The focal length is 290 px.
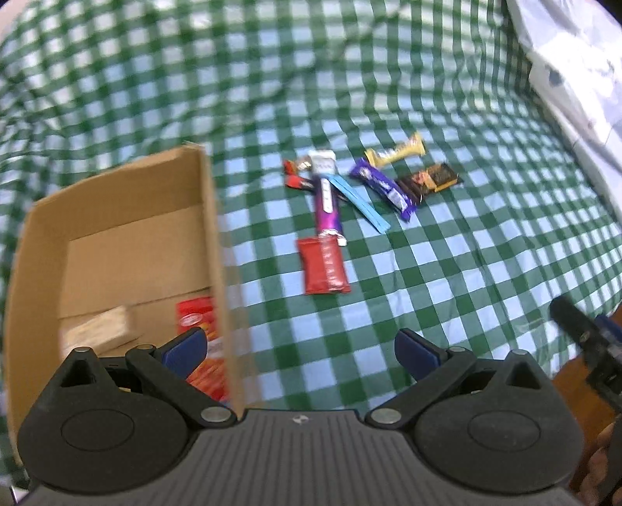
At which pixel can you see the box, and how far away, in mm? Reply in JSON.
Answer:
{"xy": [212, 250], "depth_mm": 231}

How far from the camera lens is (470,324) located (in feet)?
1.017

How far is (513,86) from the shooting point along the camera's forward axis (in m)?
0.533

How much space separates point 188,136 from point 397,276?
0.390m

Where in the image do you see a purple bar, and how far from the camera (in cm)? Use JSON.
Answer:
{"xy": [382, 189], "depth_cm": 39.2}

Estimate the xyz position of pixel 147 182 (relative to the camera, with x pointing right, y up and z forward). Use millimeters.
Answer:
(-190, 95, 310)

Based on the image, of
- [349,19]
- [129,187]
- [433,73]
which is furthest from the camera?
[433,73]

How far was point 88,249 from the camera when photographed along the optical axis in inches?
13.32

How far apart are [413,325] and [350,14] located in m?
0.524

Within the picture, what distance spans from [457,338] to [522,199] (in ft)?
1.027

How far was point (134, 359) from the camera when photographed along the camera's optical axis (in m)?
0.080

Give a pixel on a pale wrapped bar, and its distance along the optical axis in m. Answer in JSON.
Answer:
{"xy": [96, 329], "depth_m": 0.265}

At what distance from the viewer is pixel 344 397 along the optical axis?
27.9 centimetres

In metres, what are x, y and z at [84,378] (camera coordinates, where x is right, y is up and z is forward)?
(-0.075, -0.041, 0.072)

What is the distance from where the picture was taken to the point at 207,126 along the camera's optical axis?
16.76 inches

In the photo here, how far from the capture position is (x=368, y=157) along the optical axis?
1.351 ft

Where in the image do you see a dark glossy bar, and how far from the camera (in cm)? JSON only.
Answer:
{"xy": [427, 181], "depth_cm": 39.3}

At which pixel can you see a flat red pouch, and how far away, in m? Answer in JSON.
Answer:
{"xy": [324, 265], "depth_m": 0.349}

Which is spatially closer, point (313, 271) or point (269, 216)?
point (313, 271)

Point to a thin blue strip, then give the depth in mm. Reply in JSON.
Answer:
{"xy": [360, 201], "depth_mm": 387}

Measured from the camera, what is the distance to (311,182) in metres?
0.409

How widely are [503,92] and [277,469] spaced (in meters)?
0.871
